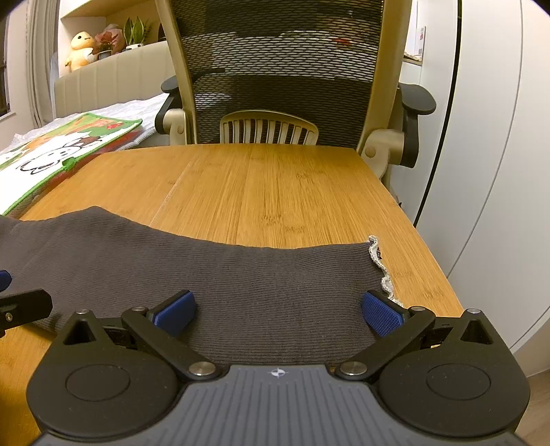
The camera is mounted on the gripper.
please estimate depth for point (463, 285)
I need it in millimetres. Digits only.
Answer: 624
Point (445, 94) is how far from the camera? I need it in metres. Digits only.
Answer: 0.728
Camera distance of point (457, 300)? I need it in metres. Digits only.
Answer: 0.162
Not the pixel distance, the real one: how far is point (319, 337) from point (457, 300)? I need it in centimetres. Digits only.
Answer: 12.8
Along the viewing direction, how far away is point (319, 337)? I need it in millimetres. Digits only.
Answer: 120
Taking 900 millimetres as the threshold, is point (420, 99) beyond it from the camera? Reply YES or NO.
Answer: NO
